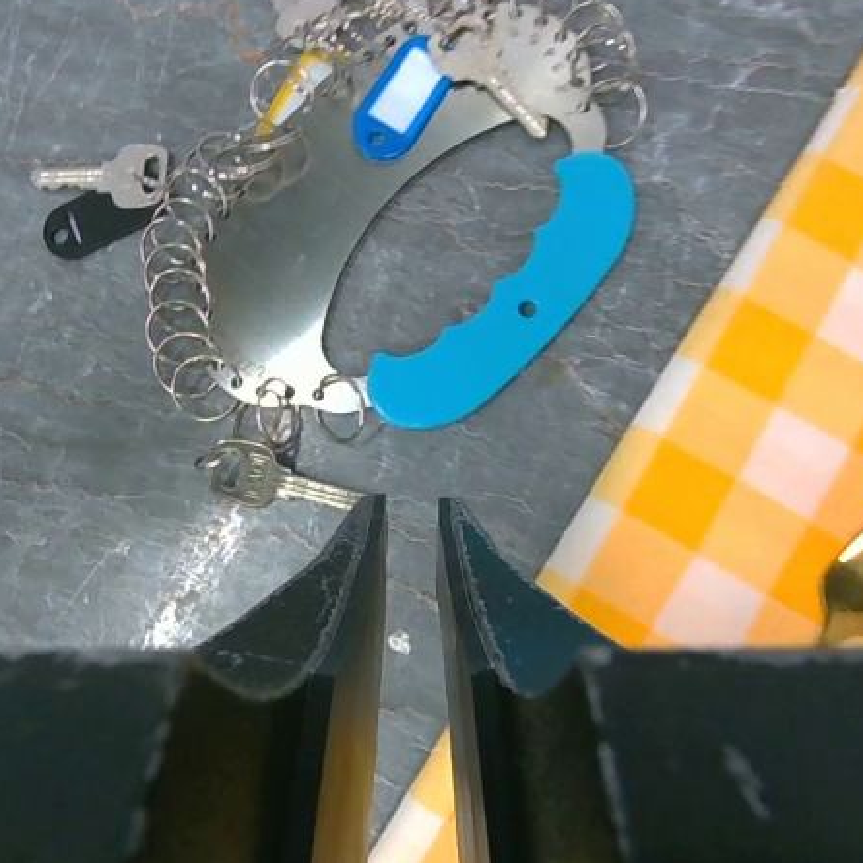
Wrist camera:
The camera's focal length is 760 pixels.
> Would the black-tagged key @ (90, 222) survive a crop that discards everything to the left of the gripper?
no
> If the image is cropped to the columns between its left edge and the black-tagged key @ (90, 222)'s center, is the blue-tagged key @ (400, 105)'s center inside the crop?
no
